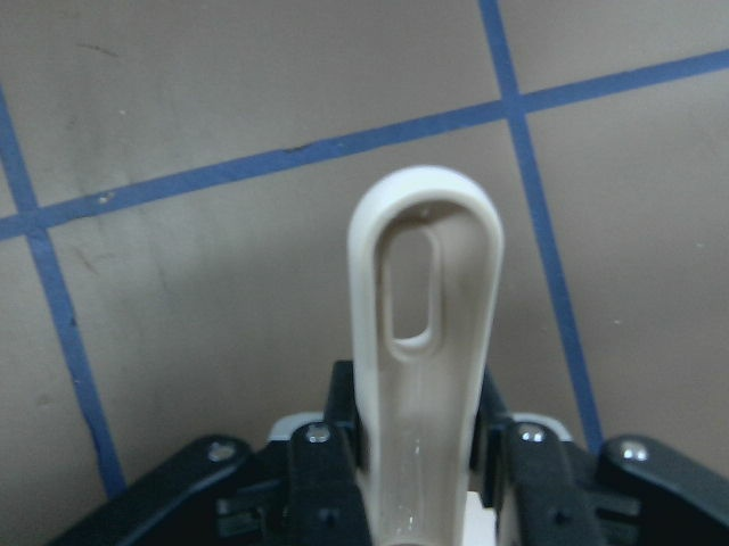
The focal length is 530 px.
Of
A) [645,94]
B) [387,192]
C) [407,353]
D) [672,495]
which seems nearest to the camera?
[672,495]

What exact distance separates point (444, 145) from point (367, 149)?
3.9 cm

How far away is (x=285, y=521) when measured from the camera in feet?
0.344

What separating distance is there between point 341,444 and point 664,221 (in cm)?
23.8

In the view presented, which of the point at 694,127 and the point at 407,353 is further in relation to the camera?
the point at 694,127

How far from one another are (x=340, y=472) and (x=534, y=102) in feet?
0.749

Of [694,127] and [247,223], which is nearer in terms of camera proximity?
[247,223]

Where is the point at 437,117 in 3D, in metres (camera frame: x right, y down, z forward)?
(0.034, -0.076, 0.261)

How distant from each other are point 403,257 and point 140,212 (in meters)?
0.127

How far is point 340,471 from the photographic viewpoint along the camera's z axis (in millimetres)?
95

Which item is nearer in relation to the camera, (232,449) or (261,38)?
(232,449)

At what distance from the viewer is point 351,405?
0.129 metres

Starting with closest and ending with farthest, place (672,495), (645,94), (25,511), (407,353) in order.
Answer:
(672,495) < (407,353) < (25,511) < (645,94)

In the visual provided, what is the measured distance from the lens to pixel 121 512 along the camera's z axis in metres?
0.086

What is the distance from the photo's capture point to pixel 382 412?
149mm

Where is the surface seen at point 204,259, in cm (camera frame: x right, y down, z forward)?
(-7.8, -0.6, 25.0)

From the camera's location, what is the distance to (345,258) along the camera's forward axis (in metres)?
0.256

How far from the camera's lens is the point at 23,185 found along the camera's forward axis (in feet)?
0.797

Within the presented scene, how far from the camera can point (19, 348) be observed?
24.2 cm

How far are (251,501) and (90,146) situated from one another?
0.207 metres

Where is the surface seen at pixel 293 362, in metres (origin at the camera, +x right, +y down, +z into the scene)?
(-0.037, 0.044, 0.253)

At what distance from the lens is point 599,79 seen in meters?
0.270

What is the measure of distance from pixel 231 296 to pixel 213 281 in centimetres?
1.1
